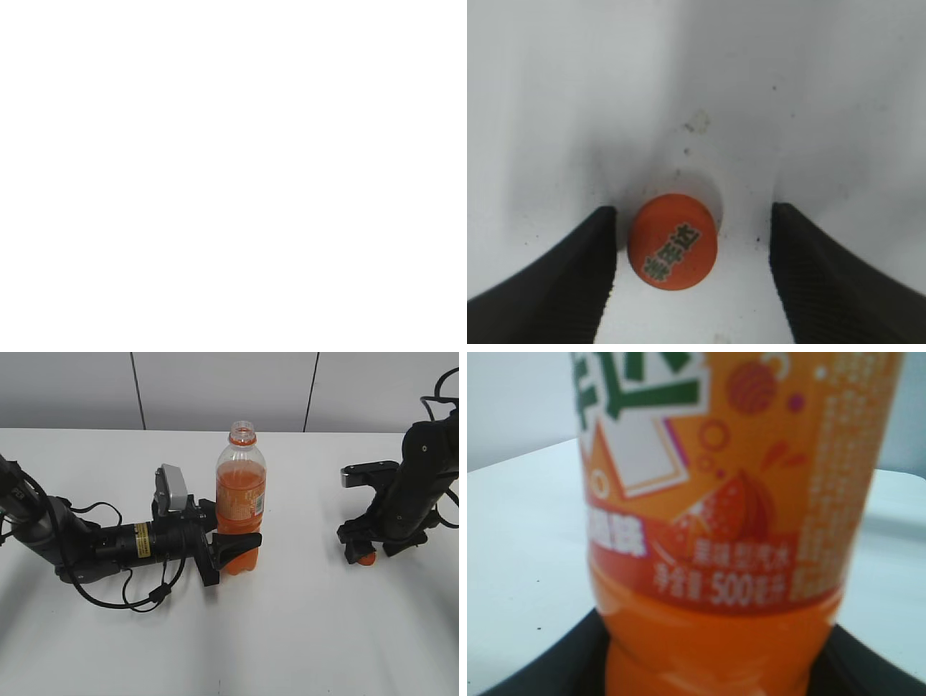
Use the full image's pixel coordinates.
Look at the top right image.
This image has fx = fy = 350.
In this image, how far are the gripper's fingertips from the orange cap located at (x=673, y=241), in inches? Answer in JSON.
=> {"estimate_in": 0.8}
